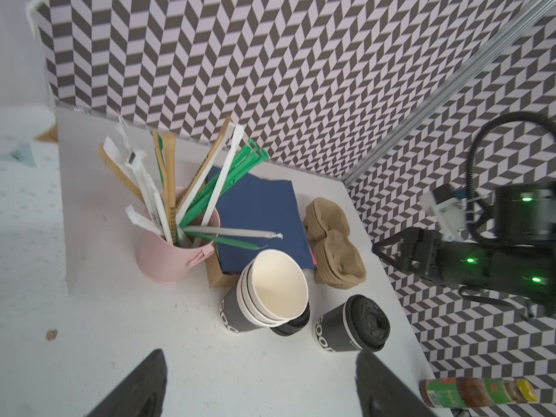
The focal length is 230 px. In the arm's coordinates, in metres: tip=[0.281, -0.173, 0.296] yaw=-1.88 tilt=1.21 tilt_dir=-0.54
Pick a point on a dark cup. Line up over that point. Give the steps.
Dark cup: at (354, 327)
Going straight down, the gripper lands at: (135, 401)
Offset right in the image ≈ 0.297 m
Offset up in the image ≈ 0.097 m
Image right, in the arm's axes = (cos(yaw), sin(yaw)) = (cos(-1.88), sin(-1.88)) = (-0.304, -0.953)
Image up, in the arm's axes = (-sin(yaw), cos(yaw)) = (0.953, -0.304)
Move = offset right * image right + offset up * image up = 0.297 * (-0.304, -0.953) + 0.097 * (0.953, -0.304) = (0.002, -0.313) m
Target = tip + move = (0.281, -0.173) + (0.002, -0.313) = (0.283, -0.486) m
Distance to move = sqrt(0.002^2 + (-0.313)^2) = 0.313 m
Already lined up (within 0.02 m)? 0.313 >= 0.02, so no
